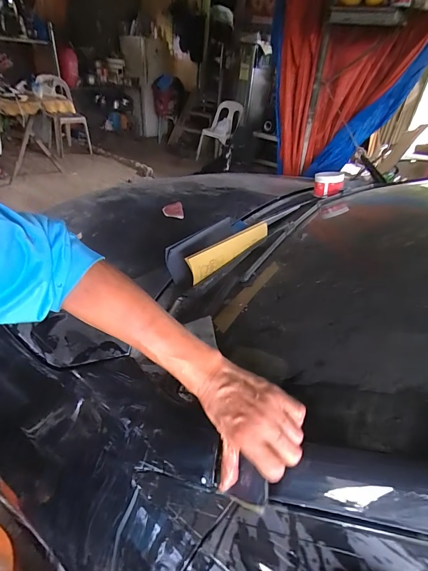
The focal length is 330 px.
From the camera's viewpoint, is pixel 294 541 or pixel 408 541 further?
pixel 294 541

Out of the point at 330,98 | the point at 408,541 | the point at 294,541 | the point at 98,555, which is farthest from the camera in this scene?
the point at 330,98

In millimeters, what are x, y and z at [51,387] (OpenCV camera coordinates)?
(-287, 181, 575)

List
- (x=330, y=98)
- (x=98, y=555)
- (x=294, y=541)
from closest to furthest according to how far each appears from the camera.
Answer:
(x=294, y=541), (x=98, y=555), (x=330, y=98)

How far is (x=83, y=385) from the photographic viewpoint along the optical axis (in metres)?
0.538

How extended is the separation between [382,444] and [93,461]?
412mm

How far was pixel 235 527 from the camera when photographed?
37.8 cm

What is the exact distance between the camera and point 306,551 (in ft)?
1.100

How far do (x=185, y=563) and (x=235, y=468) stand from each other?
0.168m

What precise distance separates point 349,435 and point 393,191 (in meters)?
1.228

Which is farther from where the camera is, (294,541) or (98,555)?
(98,555)

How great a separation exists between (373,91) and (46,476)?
285.2cm

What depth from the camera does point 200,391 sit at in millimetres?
379

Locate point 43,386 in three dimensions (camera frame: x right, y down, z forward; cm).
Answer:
(-30.7, 18.2, 58.6)

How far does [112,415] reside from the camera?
49.0 centimetres

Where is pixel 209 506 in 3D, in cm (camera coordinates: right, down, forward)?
(-0.5, 26.7, 39.3)

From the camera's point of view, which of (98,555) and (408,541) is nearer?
(408,541)

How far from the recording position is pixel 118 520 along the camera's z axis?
465 mm

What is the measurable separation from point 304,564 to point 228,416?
0.168 m

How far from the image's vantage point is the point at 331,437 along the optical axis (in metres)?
0.355

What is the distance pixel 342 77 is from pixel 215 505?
2.825 m

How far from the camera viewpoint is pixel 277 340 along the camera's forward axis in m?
0.521

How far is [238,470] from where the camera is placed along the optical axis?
1.190ft
